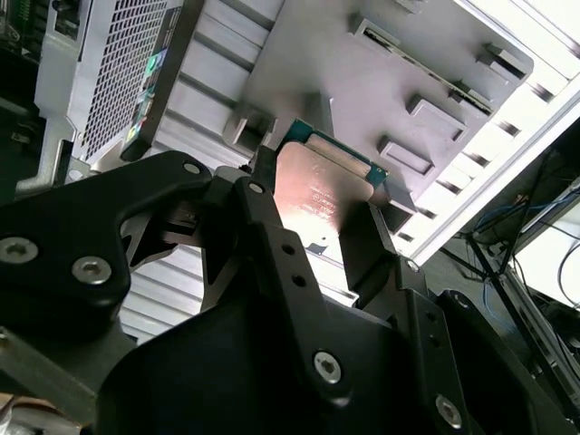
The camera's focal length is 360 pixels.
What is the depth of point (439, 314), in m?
0.094
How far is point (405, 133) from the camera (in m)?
0.353
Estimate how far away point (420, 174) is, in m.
0.365
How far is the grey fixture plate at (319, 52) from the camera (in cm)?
31.7
